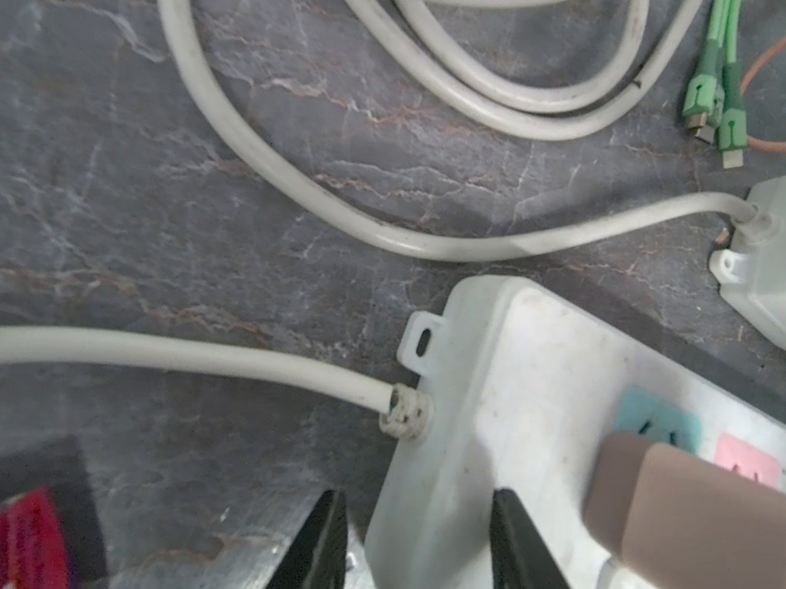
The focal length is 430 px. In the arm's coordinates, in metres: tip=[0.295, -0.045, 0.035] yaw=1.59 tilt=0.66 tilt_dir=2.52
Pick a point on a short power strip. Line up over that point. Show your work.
Short power strip: pixel (532, 375)
Going straight down, the gripper lands at: (411, 516)
Offset right in the picture ≈ 0.029 m
Offset up in the picture ≈ 0.027 m
Picture right, in the arm's axes = (cos(yaw), sin(yaw)) = (cos(1.59), sin(1.59)) = (-0.019, 1.000)
Picture up, in the arm's axes = (-sin(yaw), cos(yaw)) = (-1.000, -0.019)
Move = offset right × picture right + offset up × picture up = 0.029 × (-0.019, 1.000) + 0.027 × (-1.000, -0.019) = (-0.028, 0.028) m
Goal = tip + move = (0.295, -0.045) + (-0.028, 0.028) = (0.267, -0.017) m
Distance to move = √((-0.028)² + 0.028²) = 0.040 m
Lined up to begin with (within 0.02 m)? 0.040 ≥ 0.02, so no
